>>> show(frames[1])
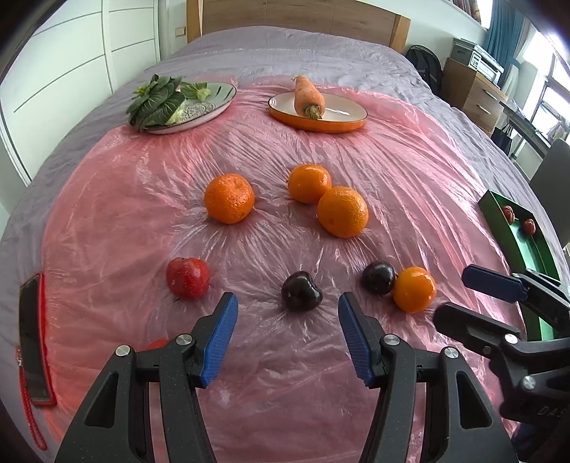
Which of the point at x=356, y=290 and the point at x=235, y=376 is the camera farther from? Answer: point at x=356, y=290
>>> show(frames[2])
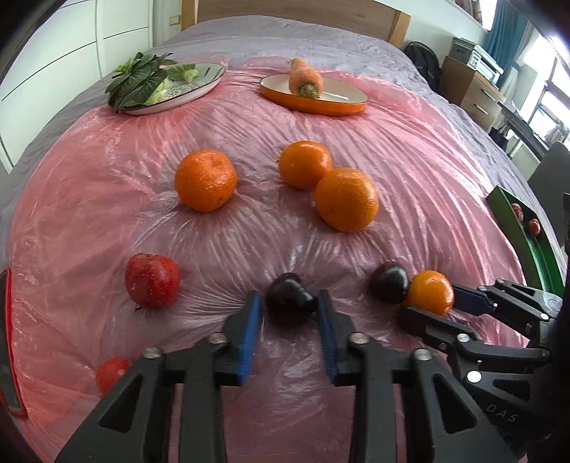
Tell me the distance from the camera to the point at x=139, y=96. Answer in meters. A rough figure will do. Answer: 0.20
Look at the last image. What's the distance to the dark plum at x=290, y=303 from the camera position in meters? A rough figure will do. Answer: 0.11
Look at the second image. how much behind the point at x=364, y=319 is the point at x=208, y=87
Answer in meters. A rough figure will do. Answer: 0.13
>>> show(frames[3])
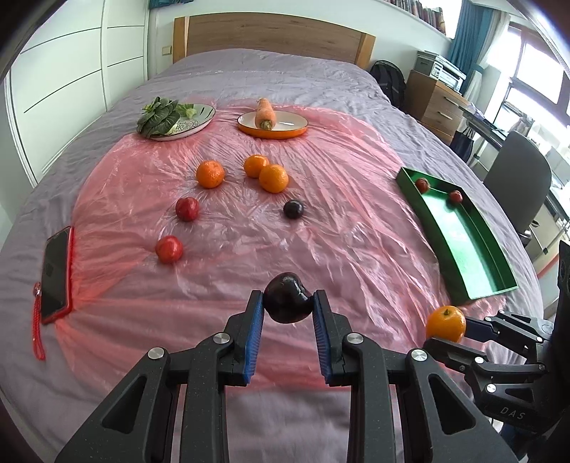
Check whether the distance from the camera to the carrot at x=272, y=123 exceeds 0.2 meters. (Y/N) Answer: Y
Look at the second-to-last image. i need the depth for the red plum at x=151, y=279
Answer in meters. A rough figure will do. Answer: 0.09
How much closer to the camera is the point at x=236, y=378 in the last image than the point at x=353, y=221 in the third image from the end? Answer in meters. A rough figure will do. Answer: 0.11
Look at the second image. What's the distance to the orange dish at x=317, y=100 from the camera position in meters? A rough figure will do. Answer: 0.23
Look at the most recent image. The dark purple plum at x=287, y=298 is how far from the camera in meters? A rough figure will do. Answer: 0.11
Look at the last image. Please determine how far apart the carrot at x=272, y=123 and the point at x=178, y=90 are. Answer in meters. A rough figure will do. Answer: 0.54
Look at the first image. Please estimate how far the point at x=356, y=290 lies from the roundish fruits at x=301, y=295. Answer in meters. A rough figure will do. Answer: 0.05
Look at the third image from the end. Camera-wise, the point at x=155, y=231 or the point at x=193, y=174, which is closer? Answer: point at x=155, y=231
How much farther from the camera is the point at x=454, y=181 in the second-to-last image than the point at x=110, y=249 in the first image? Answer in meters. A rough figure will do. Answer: 0.04
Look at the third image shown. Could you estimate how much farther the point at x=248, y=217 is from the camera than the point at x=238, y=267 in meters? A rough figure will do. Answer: 0.05
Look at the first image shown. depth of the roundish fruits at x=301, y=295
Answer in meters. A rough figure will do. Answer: 0.14
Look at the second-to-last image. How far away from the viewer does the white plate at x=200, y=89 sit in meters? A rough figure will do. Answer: 0.24
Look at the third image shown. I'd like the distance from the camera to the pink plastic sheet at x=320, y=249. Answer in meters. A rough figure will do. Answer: 0.26
